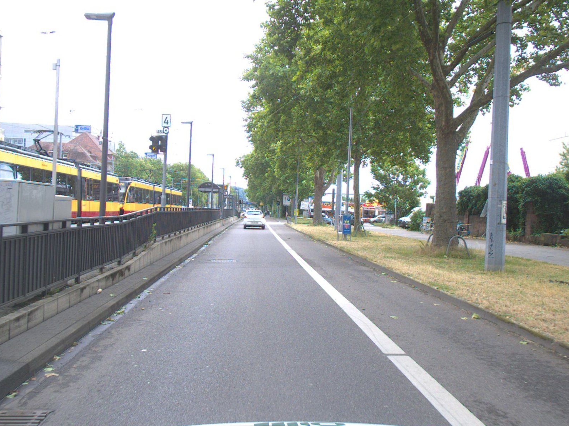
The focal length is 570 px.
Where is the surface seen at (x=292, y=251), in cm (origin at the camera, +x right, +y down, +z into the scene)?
(28, 142, 2201)

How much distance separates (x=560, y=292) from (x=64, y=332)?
8876 mm

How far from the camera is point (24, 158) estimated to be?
85.4ft

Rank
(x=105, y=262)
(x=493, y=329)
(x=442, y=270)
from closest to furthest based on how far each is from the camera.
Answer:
(x=493, y=329), (x=105, y=262), (x=442, y=270)

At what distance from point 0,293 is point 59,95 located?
2947 millimetres

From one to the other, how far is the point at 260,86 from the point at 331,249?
1398 centimetres

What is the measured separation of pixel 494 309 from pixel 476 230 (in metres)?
29.7

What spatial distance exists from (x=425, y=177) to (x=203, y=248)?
61.1 m

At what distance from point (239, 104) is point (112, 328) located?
5528 centimetres

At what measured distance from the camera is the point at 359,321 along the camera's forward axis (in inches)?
319

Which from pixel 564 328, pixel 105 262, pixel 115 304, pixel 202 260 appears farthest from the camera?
pixel 202 260

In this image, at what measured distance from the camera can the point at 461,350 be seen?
650cm

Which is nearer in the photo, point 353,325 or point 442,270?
point 353,325

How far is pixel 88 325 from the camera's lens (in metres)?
7.04

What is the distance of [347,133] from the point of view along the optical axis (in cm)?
3217

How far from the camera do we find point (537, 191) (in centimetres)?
3204

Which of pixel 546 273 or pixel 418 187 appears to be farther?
pixel 418 187

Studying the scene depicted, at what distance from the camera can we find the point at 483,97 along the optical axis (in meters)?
19.7

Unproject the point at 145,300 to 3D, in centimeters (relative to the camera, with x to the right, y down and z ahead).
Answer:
(-236, 142, 970)

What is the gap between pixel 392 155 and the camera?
39435mm

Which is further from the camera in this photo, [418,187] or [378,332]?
[418,187]

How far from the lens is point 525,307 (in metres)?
8.82

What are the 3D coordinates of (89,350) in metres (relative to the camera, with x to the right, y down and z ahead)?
(-2.14, 1.44, 6.25)
